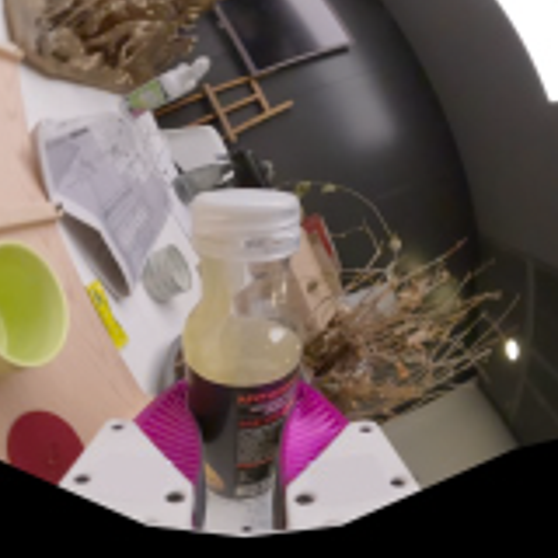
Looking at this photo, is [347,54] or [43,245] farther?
[347,54]

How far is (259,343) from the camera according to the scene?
3.83 inches

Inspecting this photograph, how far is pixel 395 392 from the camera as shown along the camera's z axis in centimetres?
40.6

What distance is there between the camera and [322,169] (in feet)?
7.540

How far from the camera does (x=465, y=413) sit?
10.118 feet

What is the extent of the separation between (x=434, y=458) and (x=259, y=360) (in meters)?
3.961

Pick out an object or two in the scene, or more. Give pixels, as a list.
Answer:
- clear plastic bottle (242,308)

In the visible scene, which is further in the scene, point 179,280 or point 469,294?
point 469,294

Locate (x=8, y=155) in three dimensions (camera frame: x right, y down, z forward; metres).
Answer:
(-0.300, -0.136, 0.215)

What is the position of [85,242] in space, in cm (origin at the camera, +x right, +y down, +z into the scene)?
(-25.2, -4.5, 34.0)

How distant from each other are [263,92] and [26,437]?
2484 mm

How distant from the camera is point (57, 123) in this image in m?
0.292

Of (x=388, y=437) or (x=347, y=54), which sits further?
(x=388, y=437)

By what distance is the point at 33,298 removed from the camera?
0.163m

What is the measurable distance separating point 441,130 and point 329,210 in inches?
51.79

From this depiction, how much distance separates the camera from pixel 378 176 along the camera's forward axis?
91.83 inches

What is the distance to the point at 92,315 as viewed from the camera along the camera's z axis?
1.012ft

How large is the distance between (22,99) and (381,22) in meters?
2.868
